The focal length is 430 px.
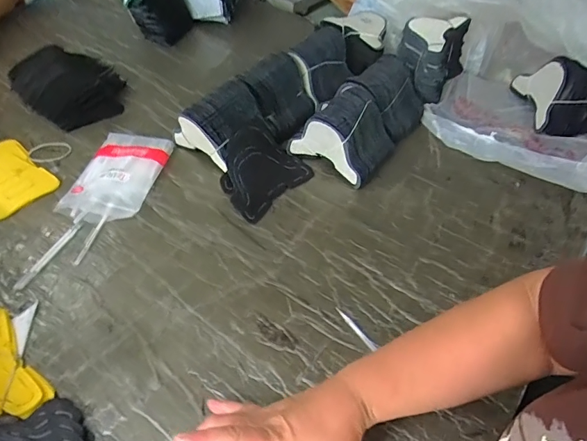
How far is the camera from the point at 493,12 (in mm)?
691

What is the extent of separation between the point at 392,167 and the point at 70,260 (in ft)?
1.52

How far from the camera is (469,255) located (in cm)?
54.1

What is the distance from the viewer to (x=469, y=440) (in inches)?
15.68

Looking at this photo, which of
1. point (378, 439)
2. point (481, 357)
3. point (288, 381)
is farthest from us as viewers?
point (288, 381)

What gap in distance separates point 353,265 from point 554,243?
0.27 m

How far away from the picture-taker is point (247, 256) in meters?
0.55

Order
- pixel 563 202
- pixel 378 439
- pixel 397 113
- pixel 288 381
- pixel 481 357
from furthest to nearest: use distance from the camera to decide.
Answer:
1. pixel 397 113
2. pixel 563 202
3. pixel 288 381
4. pixel 378 439
5. pixel 481 357

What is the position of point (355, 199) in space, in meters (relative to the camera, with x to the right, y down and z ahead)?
(0.089, -0.031, 0.611)

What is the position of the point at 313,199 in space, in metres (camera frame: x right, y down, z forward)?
(0.029, -0.031, 0.617)

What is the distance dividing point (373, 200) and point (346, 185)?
0.05 m

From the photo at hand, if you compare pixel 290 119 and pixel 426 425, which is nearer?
pixel 426 425

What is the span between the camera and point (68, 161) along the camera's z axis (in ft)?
2.19

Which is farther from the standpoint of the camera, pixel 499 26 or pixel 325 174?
pixel 499 26

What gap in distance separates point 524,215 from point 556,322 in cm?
28.9

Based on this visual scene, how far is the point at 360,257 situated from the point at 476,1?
462 millimetres

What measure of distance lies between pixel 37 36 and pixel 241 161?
0.63m

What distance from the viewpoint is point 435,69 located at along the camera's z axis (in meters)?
0.69

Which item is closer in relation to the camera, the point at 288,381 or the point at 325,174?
the point at 288,381

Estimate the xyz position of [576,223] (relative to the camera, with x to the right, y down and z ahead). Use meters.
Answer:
(0.383, 0.004, 0.573)

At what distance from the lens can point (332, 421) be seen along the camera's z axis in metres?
0.34

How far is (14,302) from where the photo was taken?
19.87 inches

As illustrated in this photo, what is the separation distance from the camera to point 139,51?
2.844 ft
